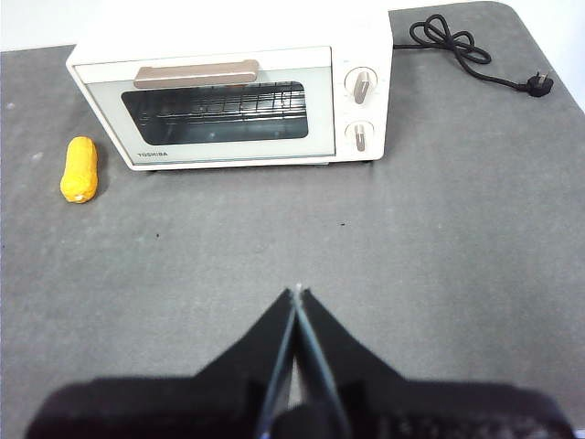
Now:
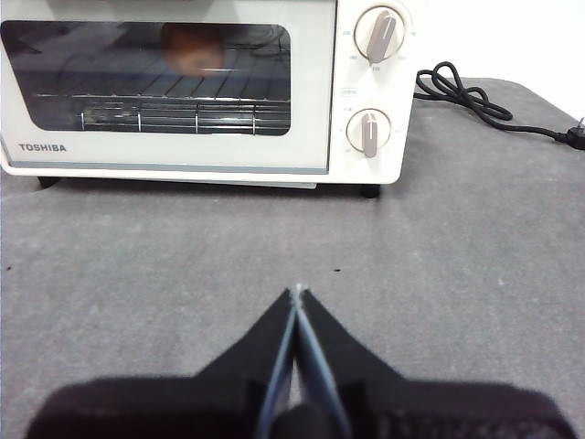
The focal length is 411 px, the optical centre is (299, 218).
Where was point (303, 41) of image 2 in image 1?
[313, 89]
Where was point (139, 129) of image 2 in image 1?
[211, 139]
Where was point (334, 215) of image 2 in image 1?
[341, 181]
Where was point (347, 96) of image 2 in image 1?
[344, 116]
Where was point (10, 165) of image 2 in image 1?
[133, 165]
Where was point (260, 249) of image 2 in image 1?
[296, 212]
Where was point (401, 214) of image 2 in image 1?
[386, 176]
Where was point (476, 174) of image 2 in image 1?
[445, 132]
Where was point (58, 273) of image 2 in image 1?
[186, 237]
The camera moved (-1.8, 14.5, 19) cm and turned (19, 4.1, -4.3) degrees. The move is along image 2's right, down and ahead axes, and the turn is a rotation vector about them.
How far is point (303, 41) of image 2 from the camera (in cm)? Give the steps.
In image 1: (313, 89)
Lens distortion: small
With the camera's turn undone = (313, 89) rotated by (-19, -4.1, 4.3) degrees = (288, 229)
Parallax in y = 229 - 41 = 188 px
Pixels from centre = 229 - 218 = 11 px
Depth = (focal length * move down - pixels from centre * move ahead) / parallax = (411 * 14.5 - 11 * 19) / 188 = (5959.5 - 209) / 188 = 5750.5 / 188 = 30.6 cm
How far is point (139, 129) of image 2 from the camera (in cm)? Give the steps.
In image 1: (211, 139)
Lens distortion: small
With the camera's turn undone = (211, 139) rotated by (-19, -4.1, 4.3) degrees = (182, 269)
Parallax in y = 269 - 129 = 140 px
Pixels from centre = 269 - 218 = 51 px
Depth = (focal length * move down - pixels from centre * move ahead) / parallax = (411 * 14.5 - 51 * 19) / 140 = (5959.5 - 969) / 140 = 4990.5 / 140 = 35.6 cm
